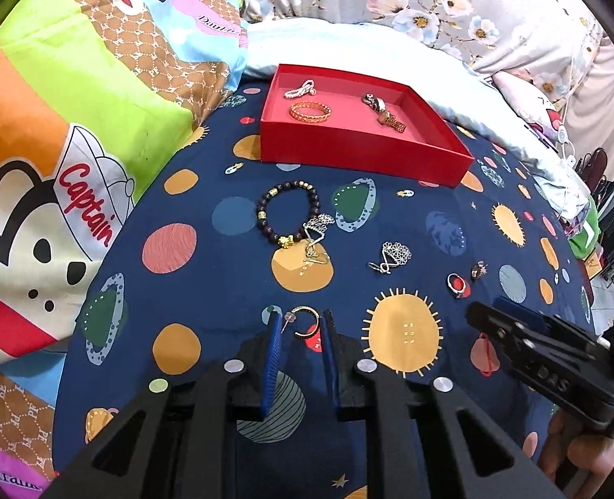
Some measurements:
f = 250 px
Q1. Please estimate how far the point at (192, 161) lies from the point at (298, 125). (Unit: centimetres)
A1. 12.3 cm

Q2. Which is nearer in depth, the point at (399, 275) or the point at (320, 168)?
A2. The point at (399, 275)

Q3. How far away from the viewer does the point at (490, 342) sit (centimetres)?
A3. 17.0 cm

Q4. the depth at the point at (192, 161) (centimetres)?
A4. 24.3 cm

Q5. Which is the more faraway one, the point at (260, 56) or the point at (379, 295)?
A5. The point at (260, 56)

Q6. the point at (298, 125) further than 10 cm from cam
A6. Yes

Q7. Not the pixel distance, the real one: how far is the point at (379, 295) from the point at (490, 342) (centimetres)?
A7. 12.0 cm

